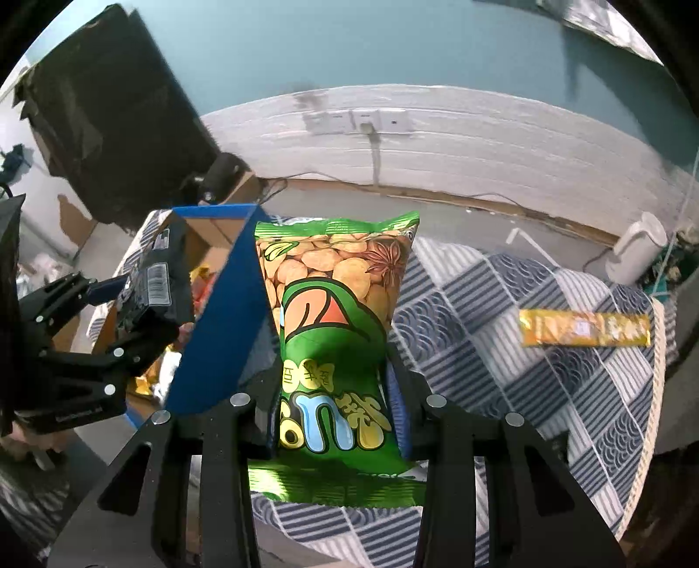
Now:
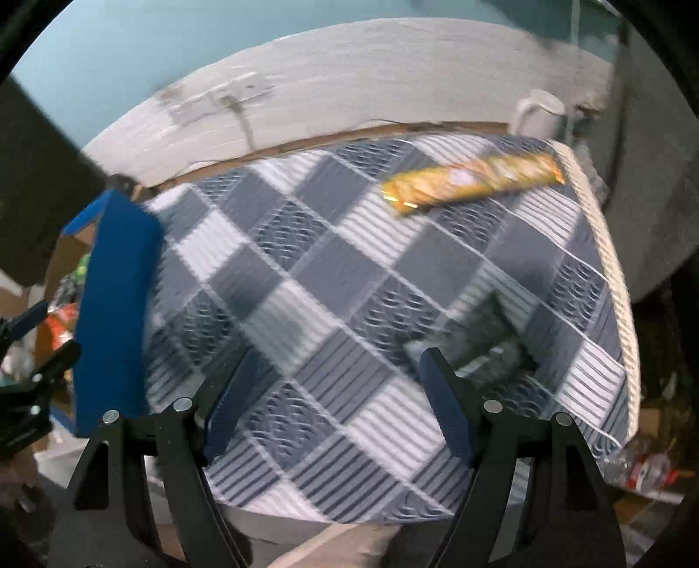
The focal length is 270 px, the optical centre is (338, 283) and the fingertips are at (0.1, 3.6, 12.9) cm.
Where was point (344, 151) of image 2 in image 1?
[497, 261]
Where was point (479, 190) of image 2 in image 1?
[589, 341]
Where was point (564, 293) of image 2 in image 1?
[611, 443]
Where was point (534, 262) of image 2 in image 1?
[601, 412]
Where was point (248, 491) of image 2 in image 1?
[314, 532]
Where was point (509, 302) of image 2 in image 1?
[572, 441]
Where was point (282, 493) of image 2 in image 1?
[344, 540]
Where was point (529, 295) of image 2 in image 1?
[587, 438]
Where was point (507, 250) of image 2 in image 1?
[588, 397]
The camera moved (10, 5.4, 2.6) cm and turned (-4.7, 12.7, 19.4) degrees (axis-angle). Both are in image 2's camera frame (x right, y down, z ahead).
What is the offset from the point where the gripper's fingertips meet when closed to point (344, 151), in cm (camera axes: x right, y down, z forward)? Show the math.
Same point in image 1: (497, 261)
Lens distortion: too large to triangulate
Depth ≈ 30.0 cm
Right of the camera ≈ 0.7 cm
Down from the camera ≈ -16.0 cm
From the fingertips = (right, down, depth) − fingertips = (0.7, -16.0, 30.0) − (0.1, 3.6, 12.9) = (0.6, -19.6, 17.1) cm
Between the fingers? no
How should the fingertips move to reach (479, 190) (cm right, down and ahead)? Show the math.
Same point in image 1: (589, 341)
Lens distortion: too large to triangulate
Depth ≈ 24.4 cm
Right of the camera ≈ 14.8 cm
Down from the camera ≈ -9.7 cm
From the fingertips = (right, down, depth) − fingertips = (14.8, -9.7, 24.4) − (0.1, 3.6, 12.9) = (14.7, -13.3, 11.5) cm
Between the fingers? no
